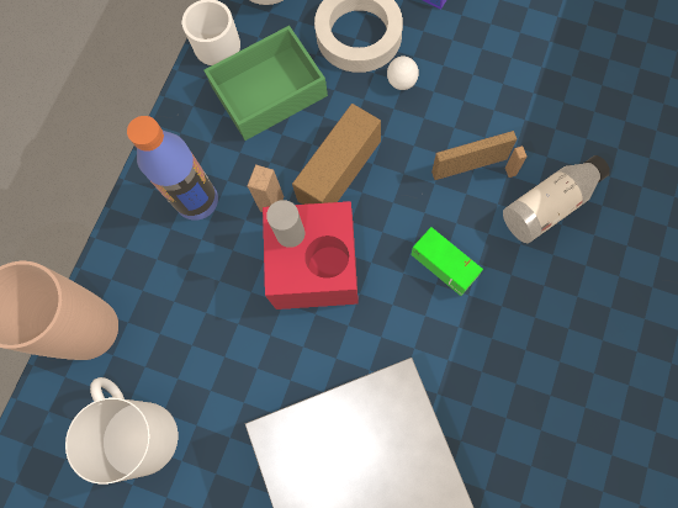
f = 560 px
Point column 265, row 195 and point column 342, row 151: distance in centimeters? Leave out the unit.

10.3

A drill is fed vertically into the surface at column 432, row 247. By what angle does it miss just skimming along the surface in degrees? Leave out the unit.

90

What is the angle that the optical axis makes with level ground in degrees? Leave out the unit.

72

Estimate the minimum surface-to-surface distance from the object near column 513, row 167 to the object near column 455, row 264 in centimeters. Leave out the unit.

12.4

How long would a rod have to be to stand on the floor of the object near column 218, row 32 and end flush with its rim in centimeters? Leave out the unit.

4.3

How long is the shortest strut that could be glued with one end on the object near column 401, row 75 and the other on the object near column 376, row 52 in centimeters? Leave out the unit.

1.5

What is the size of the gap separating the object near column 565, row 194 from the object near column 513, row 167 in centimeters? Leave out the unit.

3.0

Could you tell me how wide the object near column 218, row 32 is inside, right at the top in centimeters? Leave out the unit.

5.4

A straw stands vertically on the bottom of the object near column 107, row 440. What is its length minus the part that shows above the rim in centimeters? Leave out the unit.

7.5

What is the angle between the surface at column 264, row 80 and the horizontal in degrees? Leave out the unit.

0

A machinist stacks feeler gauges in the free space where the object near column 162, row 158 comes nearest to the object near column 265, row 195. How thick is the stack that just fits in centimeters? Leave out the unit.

5.4

